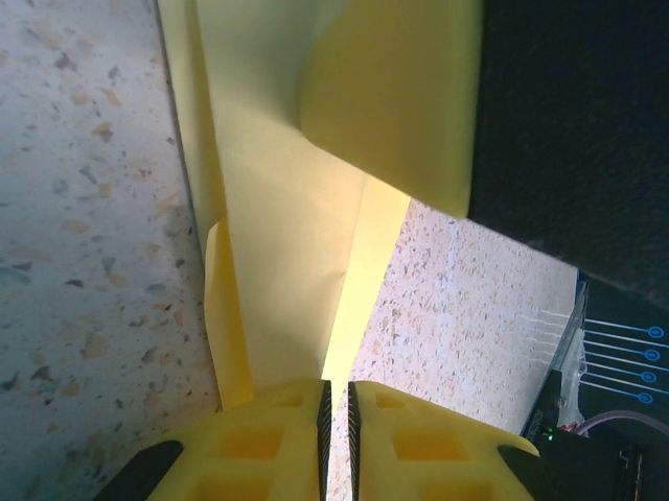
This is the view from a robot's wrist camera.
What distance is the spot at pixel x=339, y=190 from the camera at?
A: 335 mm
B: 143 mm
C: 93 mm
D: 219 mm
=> C
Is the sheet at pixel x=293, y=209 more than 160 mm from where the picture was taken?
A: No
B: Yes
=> A
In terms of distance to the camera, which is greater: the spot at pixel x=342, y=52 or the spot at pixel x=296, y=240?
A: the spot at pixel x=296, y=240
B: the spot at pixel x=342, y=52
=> A
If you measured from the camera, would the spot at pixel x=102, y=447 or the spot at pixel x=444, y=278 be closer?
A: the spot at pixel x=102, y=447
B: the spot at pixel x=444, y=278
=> A
